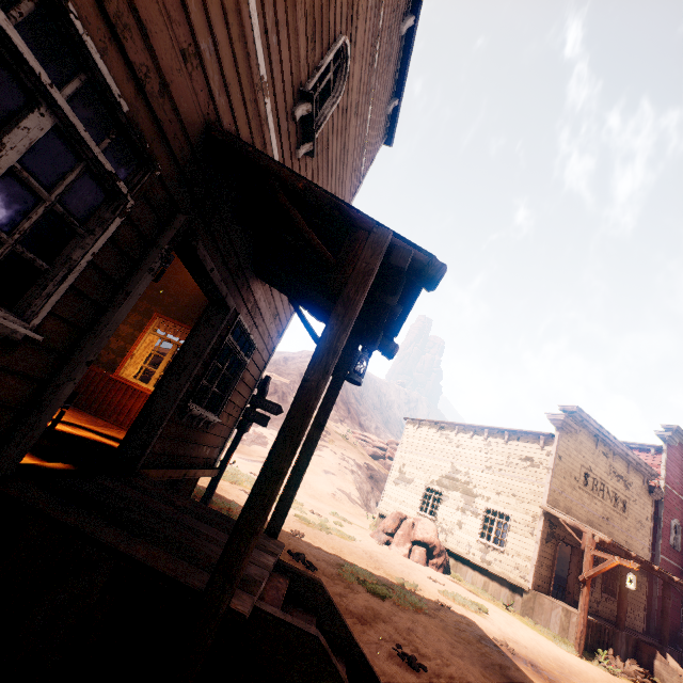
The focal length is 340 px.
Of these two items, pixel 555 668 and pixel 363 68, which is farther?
pixel 555 668

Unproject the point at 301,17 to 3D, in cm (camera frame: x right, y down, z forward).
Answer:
(-43, -350, 369)

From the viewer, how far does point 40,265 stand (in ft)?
6.98

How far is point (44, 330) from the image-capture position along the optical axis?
227 cm

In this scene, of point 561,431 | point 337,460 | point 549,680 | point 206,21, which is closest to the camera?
point 206,21

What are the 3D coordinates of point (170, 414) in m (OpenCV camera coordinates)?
(-2.04, 0.87, 4.07)

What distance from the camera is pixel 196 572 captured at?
2.18m

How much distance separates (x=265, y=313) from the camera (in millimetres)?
6172

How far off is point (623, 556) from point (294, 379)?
1932 inches

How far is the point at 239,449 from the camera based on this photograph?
30.3m

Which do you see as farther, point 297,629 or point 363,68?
point 363,68

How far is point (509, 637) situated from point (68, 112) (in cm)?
1296

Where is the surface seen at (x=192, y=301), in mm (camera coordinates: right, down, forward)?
(-3470, -933, 7961)

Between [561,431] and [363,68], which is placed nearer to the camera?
[363,68]

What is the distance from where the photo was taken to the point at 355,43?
5.36 meters

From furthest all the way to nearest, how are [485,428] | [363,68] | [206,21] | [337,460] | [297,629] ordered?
1. [337,460]
2. [485,428]
3. [363,68]
4. [206,21]
5. [297,629]

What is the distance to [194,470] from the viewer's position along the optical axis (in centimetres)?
559

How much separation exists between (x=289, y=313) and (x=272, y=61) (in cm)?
484

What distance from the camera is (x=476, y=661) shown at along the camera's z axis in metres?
6.03

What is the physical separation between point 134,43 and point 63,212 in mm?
1135

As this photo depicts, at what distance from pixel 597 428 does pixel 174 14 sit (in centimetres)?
2064

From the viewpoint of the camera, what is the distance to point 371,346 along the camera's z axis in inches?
166

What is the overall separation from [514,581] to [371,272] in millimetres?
16471
